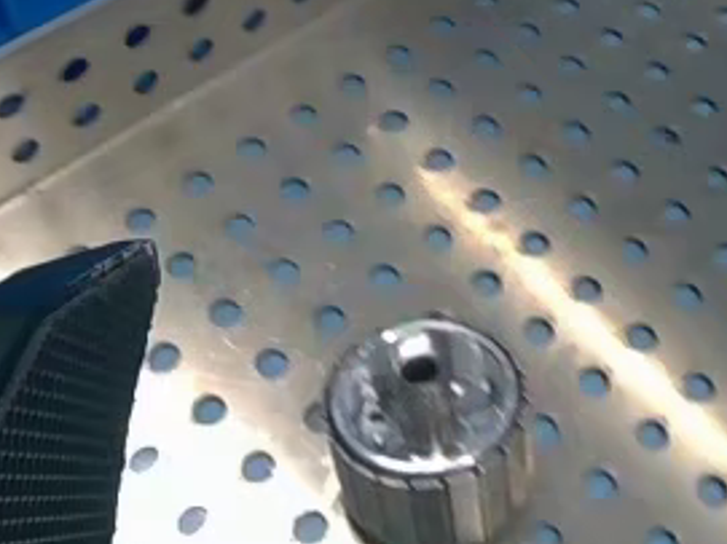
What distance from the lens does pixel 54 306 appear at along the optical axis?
0.080 m

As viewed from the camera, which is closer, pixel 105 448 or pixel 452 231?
pixel 105 448

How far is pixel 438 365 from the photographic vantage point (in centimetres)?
19.7

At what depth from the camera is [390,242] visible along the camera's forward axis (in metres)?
0.242

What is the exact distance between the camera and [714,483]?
0.712 ft

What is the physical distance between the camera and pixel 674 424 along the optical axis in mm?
222

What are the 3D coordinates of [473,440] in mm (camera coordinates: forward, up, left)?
(189, -29, -19)

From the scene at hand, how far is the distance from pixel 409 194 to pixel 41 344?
0.178 m

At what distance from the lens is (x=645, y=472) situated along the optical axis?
21.6cm

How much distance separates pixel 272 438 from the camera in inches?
8.56

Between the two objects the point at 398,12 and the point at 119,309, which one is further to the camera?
the point at 398,12

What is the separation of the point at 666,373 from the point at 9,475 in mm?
180

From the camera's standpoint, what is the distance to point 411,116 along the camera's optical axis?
0.261 meters

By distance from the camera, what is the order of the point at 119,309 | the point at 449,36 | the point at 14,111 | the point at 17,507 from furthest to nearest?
the point at 449,36 > the point at 14,111 > the point at 119,309 > the point at 17,507

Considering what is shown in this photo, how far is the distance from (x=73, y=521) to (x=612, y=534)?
14.9 cm

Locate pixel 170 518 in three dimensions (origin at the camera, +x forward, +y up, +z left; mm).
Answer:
(209, -46, 37)

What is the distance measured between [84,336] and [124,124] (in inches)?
6.88

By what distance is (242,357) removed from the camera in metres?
0.227

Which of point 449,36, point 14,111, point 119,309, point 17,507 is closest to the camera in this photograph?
point 17,507

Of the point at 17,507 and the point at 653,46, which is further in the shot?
the point at 653,46

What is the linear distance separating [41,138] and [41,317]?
0.168 metres

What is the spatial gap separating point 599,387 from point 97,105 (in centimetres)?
12.7

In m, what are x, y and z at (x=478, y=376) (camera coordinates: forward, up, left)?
(0.196, -0.019, -0.021)
